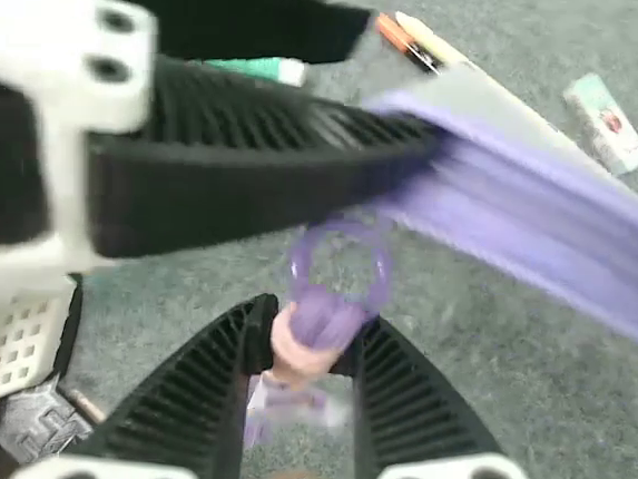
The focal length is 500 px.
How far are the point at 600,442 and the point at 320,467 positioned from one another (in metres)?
0.150

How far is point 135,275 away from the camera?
284 mm

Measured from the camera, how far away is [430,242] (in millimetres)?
284

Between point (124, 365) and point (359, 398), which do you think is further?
point (124, 365)

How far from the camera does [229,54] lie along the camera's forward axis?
0.114 m

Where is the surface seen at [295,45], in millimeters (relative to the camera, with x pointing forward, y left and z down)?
(117, 5, -45)

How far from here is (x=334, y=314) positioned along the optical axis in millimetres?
114

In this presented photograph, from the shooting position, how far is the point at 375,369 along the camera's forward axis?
10.6cm

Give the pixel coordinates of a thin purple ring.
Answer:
(340, 263)

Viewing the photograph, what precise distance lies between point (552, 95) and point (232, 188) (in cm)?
27.6

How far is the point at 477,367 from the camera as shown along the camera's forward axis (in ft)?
0.896

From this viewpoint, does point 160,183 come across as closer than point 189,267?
Yes

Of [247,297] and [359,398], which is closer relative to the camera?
[359,398]

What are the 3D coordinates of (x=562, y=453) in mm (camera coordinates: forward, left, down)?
(266, -130, 114)

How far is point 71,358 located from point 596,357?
0.285 m

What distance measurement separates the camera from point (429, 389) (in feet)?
0.318

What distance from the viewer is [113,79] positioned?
0.239ft

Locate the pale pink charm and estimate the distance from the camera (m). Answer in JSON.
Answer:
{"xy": [304, 348], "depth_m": 0.113}

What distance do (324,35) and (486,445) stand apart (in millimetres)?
92

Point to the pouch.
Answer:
[527, 221]
